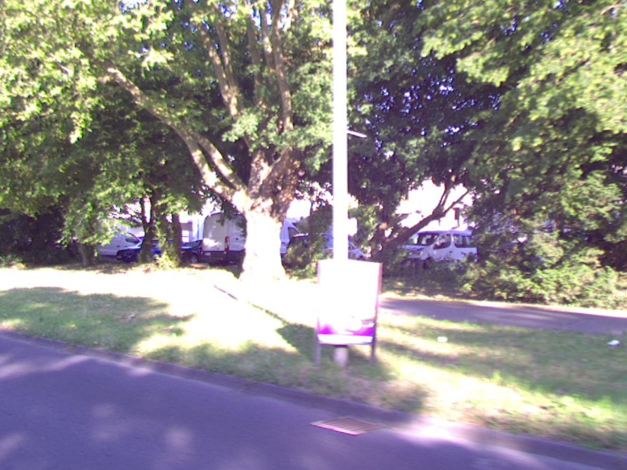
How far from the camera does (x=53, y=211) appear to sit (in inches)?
1532

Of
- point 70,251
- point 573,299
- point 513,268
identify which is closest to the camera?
point 573,299

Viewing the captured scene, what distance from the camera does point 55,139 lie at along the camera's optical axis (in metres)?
28.8

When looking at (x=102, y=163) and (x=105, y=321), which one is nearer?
(x=105, y=321)

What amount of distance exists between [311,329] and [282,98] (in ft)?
40.5

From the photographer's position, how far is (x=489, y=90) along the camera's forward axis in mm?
22824

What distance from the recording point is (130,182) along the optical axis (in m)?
25.9

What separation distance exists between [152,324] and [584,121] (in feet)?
29.0

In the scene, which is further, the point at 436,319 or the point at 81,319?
the point at 81,319

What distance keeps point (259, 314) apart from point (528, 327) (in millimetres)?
4182

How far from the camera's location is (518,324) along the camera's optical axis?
9.99m

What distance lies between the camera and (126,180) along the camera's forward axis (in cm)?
2588

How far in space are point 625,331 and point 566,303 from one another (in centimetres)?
442

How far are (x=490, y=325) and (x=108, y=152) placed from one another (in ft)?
66.9

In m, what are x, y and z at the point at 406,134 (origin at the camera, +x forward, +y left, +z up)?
(24.39, -3.30, 3.43)

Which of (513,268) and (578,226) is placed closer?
(578,226)

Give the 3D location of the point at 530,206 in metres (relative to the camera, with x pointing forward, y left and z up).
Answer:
(17.09, -5.41, 0.70)

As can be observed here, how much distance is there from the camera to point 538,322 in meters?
10.4

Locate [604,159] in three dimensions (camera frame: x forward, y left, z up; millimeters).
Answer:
(16653, -7129, 1797)

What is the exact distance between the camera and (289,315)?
11.0 meters

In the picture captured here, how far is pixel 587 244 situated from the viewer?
594 inches

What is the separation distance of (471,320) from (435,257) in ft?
49.7

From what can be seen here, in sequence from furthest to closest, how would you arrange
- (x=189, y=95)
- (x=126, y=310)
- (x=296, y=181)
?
(x=189, y=95)
(x=296, y=181)
(x=126, y=310)
